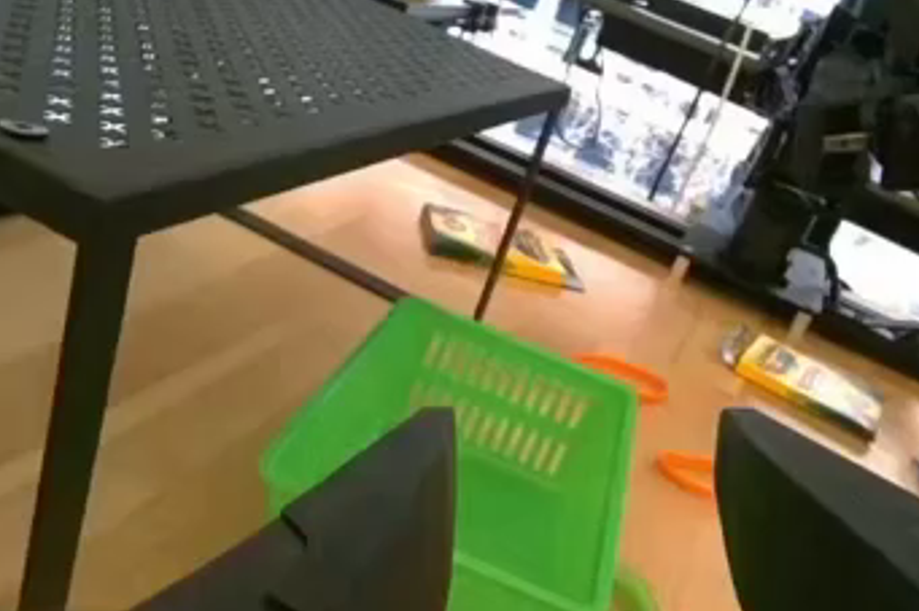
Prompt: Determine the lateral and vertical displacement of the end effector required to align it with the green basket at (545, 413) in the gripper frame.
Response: Right 0.8 centimeters / down 12.8 centimeters.

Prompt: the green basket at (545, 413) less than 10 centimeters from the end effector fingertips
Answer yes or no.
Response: No.

